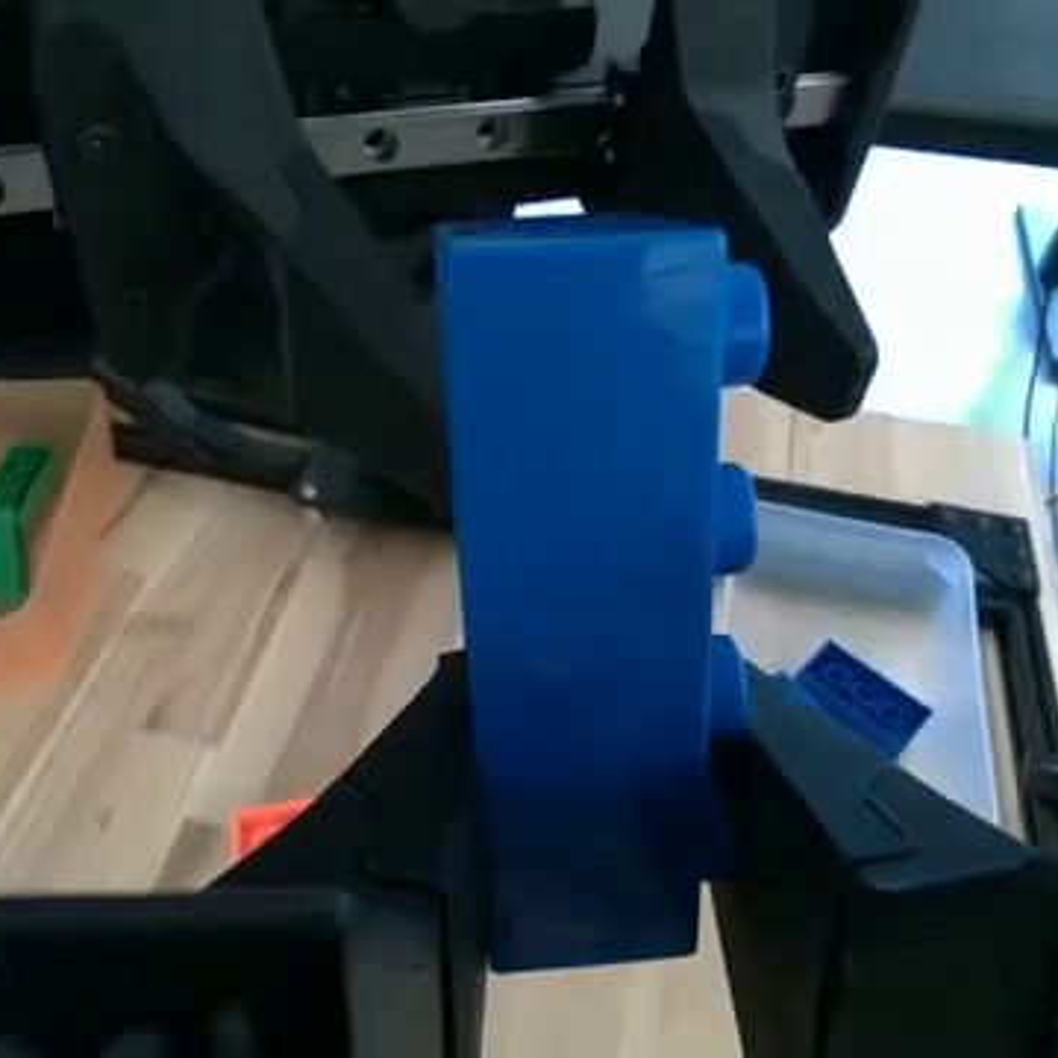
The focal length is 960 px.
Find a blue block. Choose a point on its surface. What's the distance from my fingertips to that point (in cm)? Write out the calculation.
Where the fingertips would meet: pixel (586, 691), depth ≈ 10.9 cm
Blue block: pixel (850, 692), depth ≈ 47.8 cm
Ahead = object depth − fingertip depth = 47.8 − 10.9 = 36.9 cm
Right of the fingertips ≈ 16.9 cm
Down from the fingertips ≈ 6.4 cm
Total distance = √(ahead² + right² + down²) = √(36.9² + 16.9² + 6.4²) = 41.1 cm
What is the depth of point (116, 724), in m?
0.498
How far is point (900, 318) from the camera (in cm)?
225.6
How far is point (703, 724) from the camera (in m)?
0.083
